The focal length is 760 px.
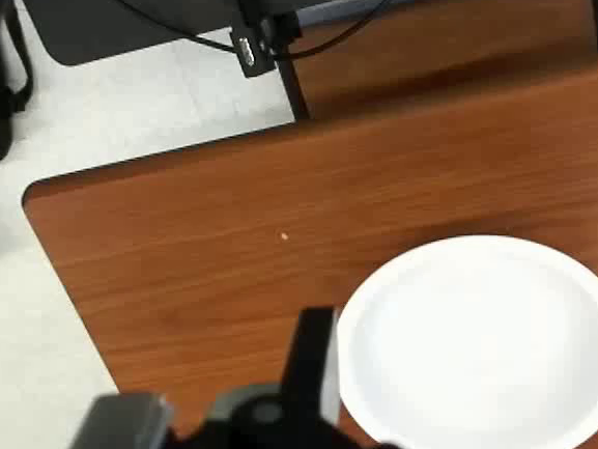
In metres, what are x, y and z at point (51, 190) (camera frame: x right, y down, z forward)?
(-0.186, -0.026, 0.620)

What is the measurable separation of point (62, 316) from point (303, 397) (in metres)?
1.617

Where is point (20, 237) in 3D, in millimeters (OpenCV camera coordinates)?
(-534, 28, 1587)

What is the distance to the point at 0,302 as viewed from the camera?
1.667m

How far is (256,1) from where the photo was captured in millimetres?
545

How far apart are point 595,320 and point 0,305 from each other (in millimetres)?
1415

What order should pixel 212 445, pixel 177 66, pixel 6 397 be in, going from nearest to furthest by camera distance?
pixel 212 445 → pixel 177 66 → pixel 6 397

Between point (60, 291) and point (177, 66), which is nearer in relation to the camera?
point (177, 66)

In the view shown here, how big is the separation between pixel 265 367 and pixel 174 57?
81.6cm

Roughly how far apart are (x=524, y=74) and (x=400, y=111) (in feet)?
0.295

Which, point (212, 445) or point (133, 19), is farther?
point (133, 19)

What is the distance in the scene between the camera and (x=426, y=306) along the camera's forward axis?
586 millimetres

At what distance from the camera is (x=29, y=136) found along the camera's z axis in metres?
1.476

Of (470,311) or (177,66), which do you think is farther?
(177,66)

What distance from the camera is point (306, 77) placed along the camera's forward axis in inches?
29.84

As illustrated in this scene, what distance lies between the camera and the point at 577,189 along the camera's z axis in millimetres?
526

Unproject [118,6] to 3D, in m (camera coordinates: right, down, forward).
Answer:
(-0.125, -0.154, 0.570)

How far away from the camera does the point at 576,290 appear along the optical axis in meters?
0.502

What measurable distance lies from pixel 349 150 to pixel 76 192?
214 millimetres

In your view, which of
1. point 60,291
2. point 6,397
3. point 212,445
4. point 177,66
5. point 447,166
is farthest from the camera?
point 6,397

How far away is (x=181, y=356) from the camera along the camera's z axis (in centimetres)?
67.1

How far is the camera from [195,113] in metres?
1.386

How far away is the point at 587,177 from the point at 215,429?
462mm
